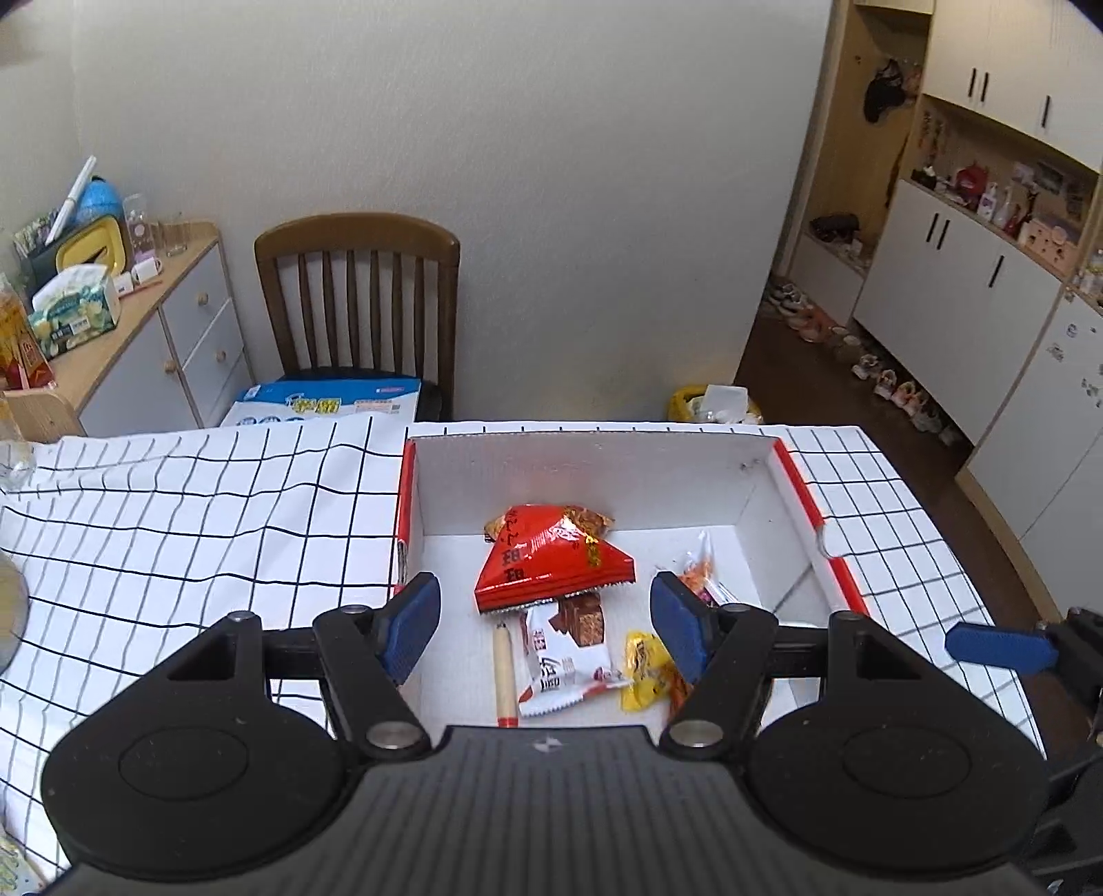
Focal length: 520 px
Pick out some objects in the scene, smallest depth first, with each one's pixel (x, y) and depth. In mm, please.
white brown snack package: [569, 660]; 303 mm
yellow snack package: [651, 670]; 310 mm
red snack bag: [539, 553]; 325 mm
white box: [660, 489]; 389 mm
white cabinet: [143, 391]; 595 mm
white drawer cabinet: [190, 308]; 742 mm
white drawer cabinet: [208, 368]; 828 mm
brown wooden chair: [398, 236]; 869 mm
blue white package: [394, 400]; 969 mm
yellow container: [679, 410]; 1304 mm
shoe: [928, 419]; 1798 mm
shoe: [884, 389]; 1956 mm
shoe: [868, 365]; 2035 mm

